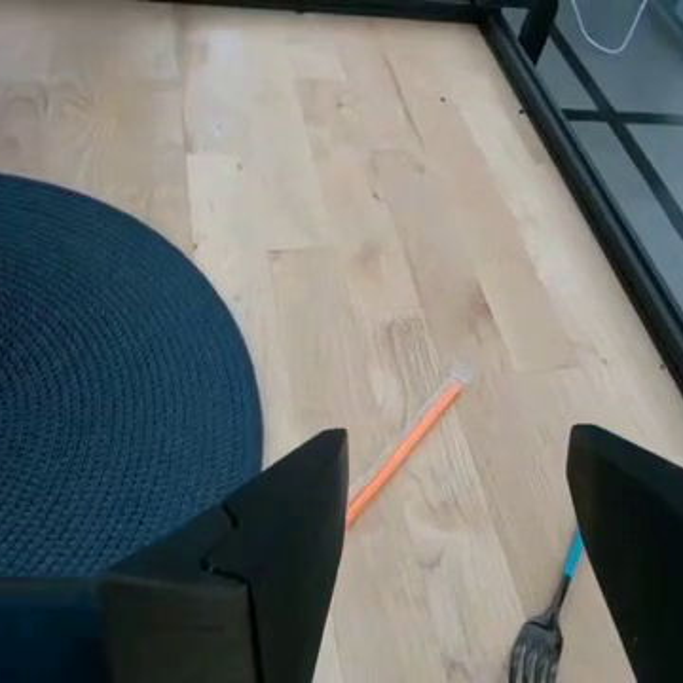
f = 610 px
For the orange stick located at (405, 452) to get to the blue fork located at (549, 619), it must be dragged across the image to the right.
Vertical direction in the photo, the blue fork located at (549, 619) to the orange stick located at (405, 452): up.
